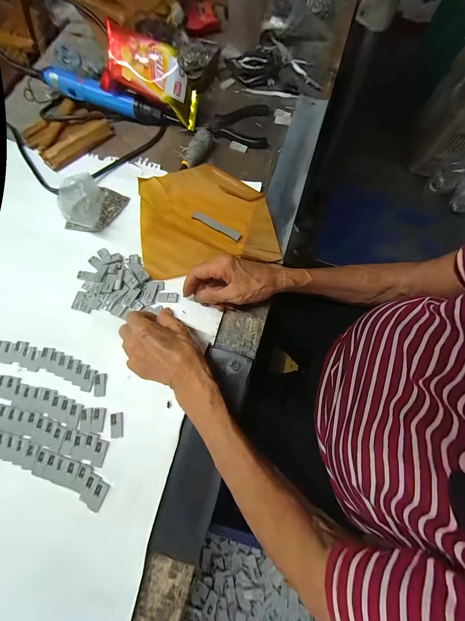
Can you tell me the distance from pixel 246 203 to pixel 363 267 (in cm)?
19.5

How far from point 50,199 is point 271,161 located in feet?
1.219

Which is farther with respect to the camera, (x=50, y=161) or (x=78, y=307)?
(x=50, y=161)

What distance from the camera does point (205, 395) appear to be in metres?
0.219

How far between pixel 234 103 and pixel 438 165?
124.8 centimetres

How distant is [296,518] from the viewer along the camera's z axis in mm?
195

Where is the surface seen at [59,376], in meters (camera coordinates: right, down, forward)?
(-0.226, 0.086, 0.294)

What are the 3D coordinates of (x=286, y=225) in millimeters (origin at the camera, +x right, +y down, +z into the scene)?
(81, -126, 336)

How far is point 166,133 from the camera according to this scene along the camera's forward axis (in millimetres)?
407

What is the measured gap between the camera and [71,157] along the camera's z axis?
15.93 inches

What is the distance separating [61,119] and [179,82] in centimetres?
23.3

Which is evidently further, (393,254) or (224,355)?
(393,254)

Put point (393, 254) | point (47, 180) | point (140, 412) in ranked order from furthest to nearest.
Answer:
1. point (393, 254)
2. point (47, 180)
3. point (140, 412)

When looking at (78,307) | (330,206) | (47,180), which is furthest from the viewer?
(330,206)

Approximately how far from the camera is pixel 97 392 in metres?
0.286

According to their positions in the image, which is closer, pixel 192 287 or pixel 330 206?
pixel 192 287

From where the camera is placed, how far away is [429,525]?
167mm

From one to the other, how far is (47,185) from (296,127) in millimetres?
447

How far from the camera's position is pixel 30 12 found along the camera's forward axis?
2.624ft

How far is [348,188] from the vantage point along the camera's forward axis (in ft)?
2.940

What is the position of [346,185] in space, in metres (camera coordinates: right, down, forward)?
(0.447, -0.490, 0.888)

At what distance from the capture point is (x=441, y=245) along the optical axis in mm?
989

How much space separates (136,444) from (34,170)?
1.578 ft
